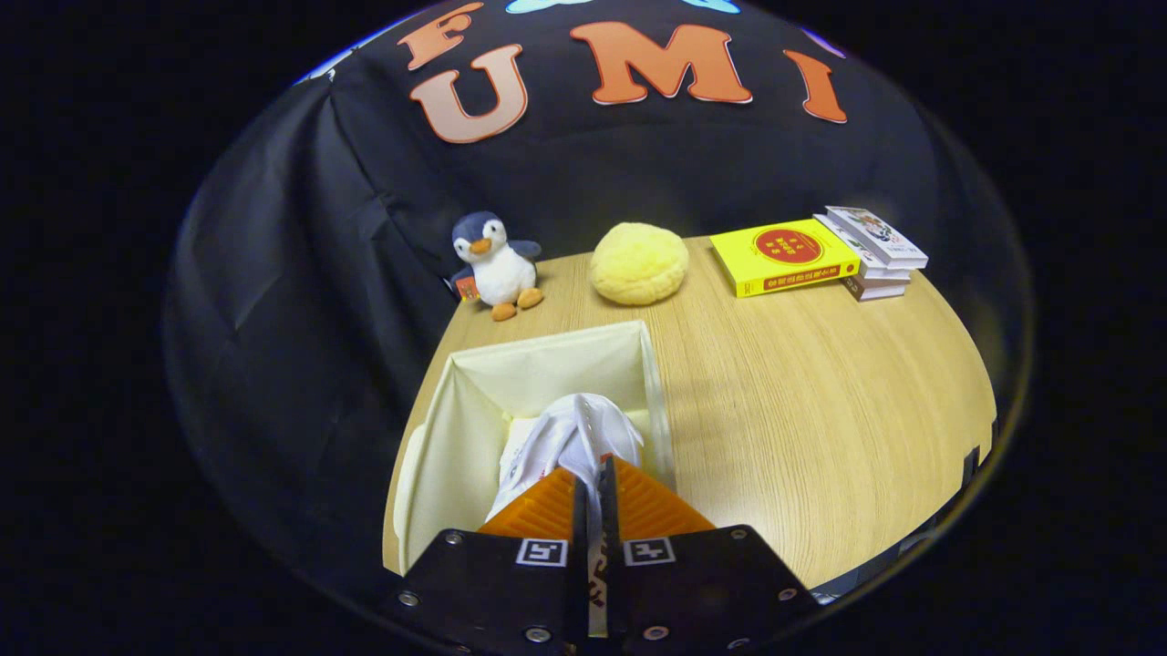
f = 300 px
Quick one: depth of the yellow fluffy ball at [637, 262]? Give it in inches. The depth is 16.6 inches.
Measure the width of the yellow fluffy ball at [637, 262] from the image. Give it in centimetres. I'd put it at 14.7 centimetres.
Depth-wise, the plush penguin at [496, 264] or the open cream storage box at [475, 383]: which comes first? The open cream storage box is closer to the camera.
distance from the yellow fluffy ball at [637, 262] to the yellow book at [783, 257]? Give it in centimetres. My estimate is 26.6 centimetres.
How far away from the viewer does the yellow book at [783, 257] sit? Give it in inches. The yellow book at [783, 257] sits about 16.7 inches away.
